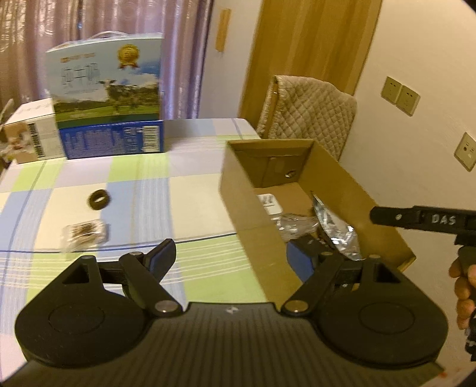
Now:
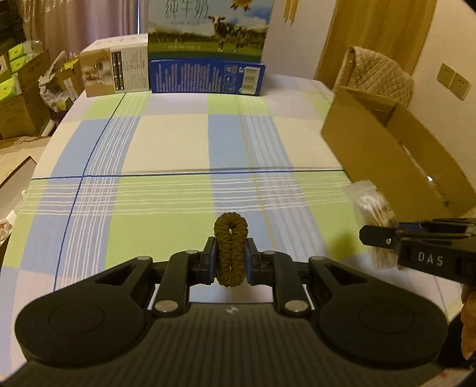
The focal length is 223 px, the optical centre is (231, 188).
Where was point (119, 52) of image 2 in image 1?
[33, 124]
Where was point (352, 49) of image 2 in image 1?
[276, 79]
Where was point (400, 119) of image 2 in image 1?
[317, 160]
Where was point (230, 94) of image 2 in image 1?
[135, 154]
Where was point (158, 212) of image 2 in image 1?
hidden
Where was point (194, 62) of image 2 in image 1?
[95, 129]
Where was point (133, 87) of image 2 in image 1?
[51, 154]
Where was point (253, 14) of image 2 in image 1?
[141, 71]
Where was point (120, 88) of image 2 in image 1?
[41, 156]
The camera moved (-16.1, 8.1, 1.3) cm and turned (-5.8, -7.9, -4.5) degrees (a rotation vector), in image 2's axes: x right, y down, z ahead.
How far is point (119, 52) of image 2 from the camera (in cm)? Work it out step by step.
Same point in image 1: (33, 124)
Lens distortion: too large to triangulate
Depth by eye: about 40.0 cm
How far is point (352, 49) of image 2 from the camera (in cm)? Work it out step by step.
Same point in image 1: (276, 79)
Lens distortion: too large to triangulate
Depth by eye: about 58.3 cm
